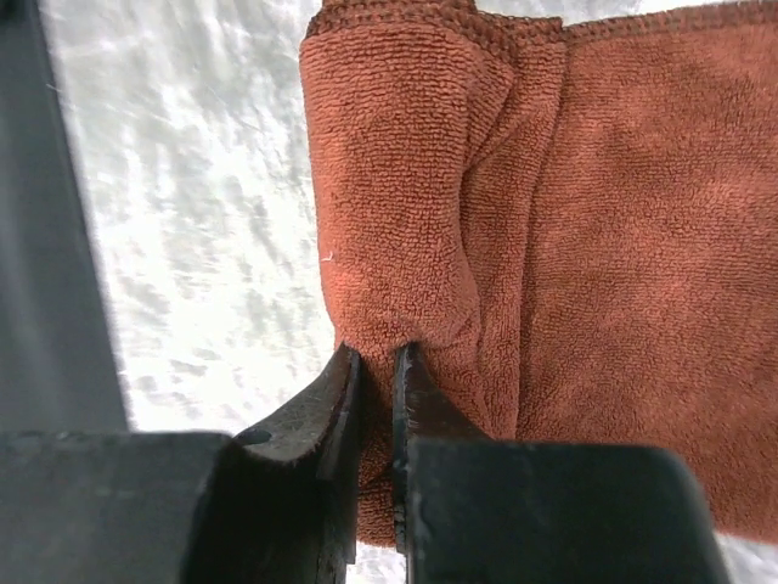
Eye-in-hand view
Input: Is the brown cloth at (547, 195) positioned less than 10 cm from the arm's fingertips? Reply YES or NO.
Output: YES
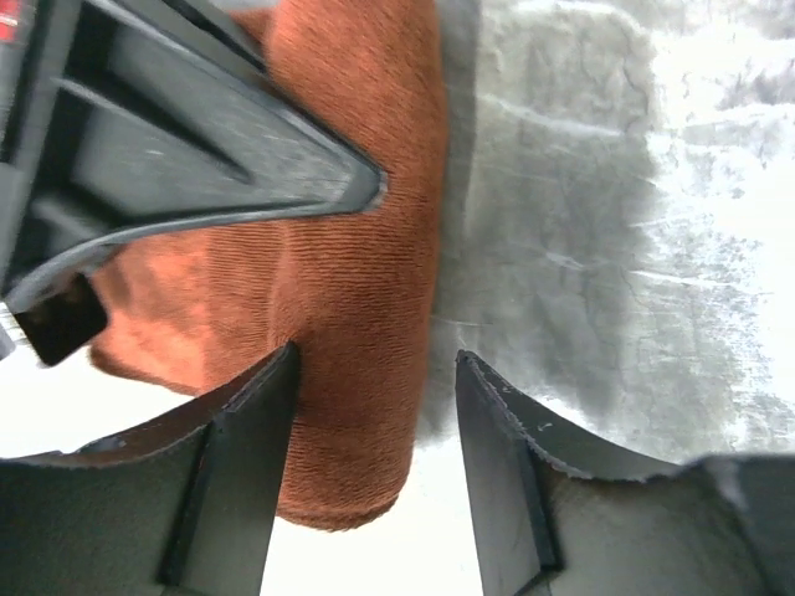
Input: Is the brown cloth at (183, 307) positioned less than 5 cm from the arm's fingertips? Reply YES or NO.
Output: NO
